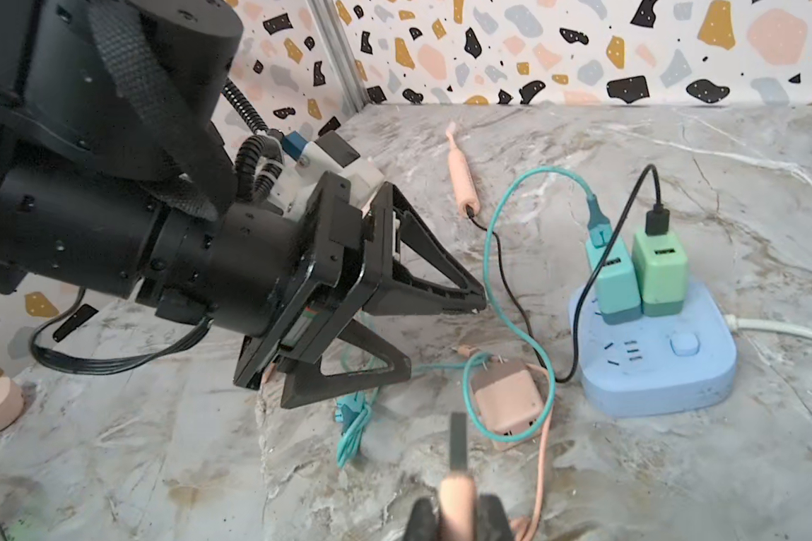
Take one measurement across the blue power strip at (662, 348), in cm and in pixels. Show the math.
True size: about 9.5 cm
Endpoints: (579, 363), (731, 337)
Size in the image = sqrt((731 - 579)^2 + (363 - 337)^2) = 154 px
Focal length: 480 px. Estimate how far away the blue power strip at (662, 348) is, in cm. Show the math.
Depth = focal length * true size / size in the image = 480 * 9.5 / 154 = 29.6 cm
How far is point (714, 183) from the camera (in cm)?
46.2
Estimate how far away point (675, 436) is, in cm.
29.3
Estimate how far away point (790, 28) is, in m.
0.520
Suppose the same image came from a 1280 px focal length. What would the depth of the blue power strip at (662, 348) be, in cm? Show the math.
Depth = focal length * true size / size in the image = 1280 * 9.5 / 154 = 79.0 cm
